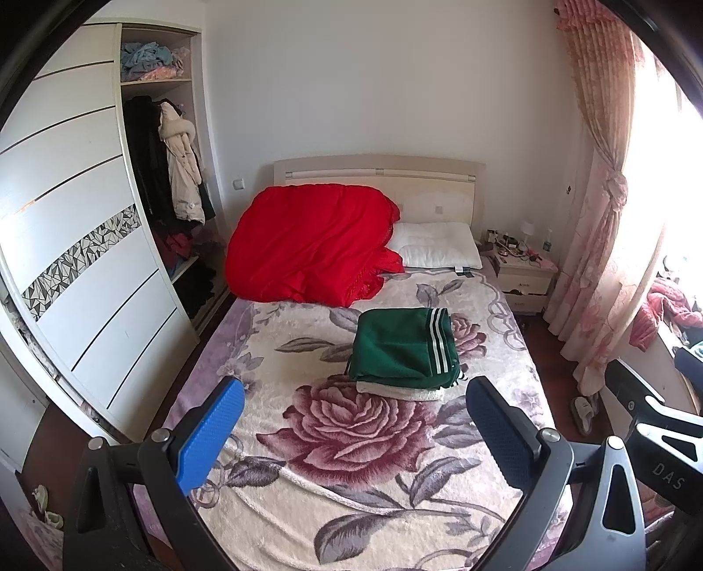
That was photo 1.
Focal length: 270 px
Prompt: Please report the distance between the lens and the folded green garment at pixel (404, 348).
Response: about 66.8 cm

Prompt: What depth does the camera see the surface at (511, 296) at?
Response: about 143.7 cm

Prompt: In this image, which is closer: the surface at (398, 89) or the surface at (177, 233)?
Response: the surface at (398, 89)

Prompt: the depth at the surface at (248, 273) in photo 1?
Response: about 109.4 cm

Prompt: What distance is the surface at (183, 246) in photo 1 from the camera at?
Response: about 140.2 cm

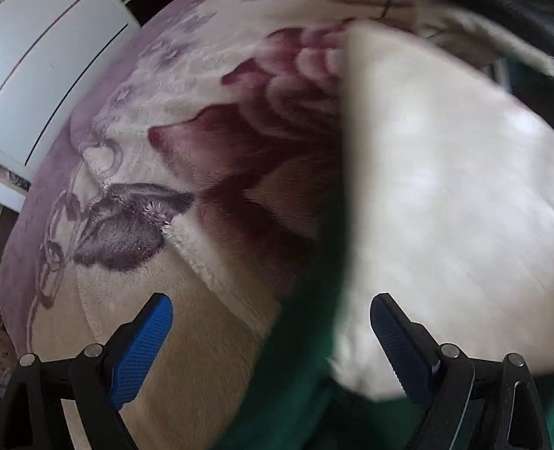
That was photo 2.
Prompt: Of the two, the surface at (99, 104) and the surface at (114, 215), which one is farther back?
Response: the surface at (99, 104)

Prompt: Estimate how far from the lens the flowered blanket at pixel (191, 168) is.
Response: about 25.9 cm

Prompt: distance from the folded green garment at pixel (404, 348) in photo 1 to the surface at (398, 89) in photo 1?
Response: about 130.3 cm

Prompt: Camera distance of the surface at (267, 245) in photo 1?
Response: about 110.6 cm

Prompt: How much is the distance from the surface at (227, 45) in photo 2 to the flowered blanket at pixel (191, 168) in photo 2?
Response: about 22.8 cm

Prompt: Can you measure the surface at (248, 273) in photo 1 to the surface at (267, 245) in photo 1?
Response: about 14.6 cm

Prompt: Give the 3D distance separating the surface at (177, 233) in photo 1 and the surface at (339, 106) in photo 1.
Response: about 118.0 cm

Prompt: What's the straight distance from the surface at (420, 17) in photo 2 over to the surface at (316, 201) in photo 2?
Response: about 27.9 cm

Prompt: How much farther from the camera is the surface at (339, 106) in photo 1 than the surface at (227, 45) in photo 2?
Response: 87.2 cm

